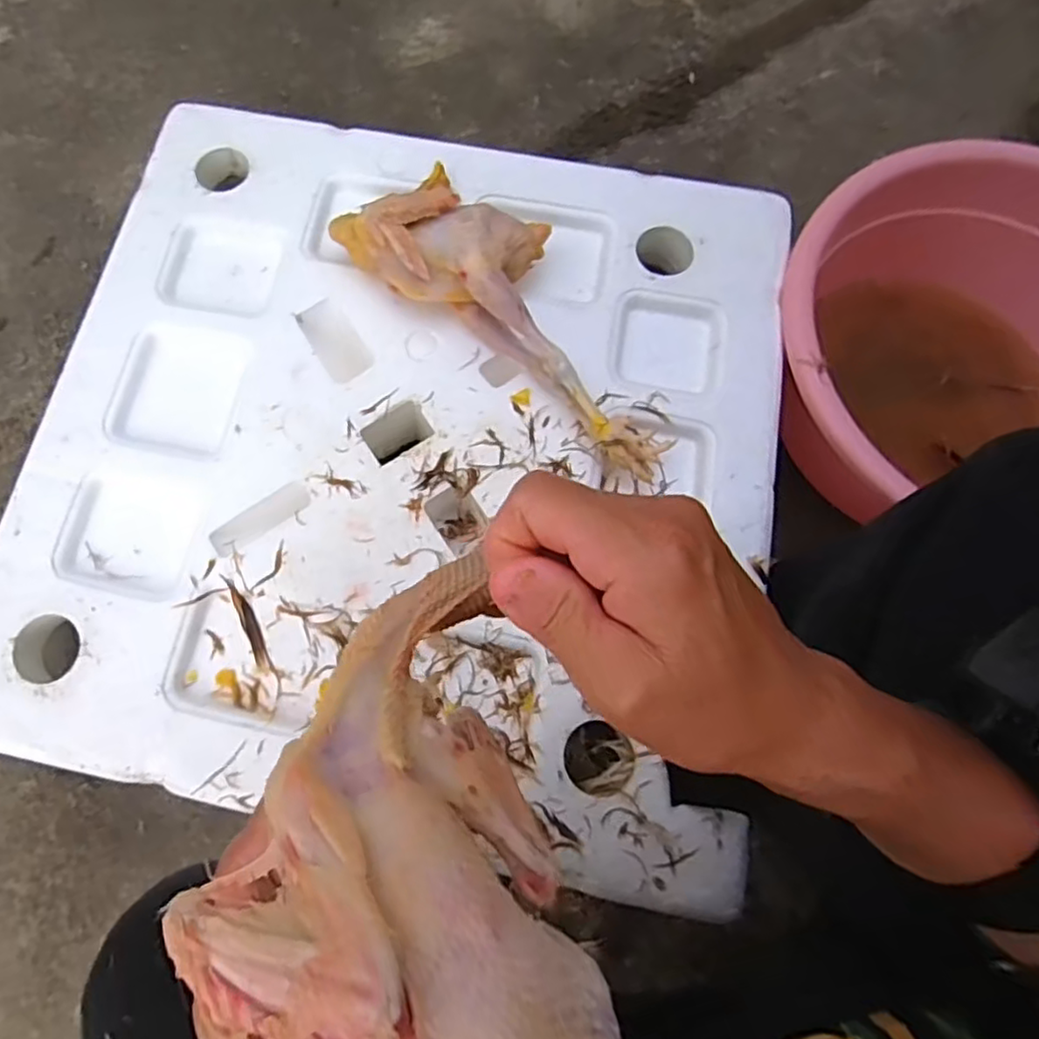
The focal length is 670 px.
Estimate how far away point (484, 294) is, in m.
0.533
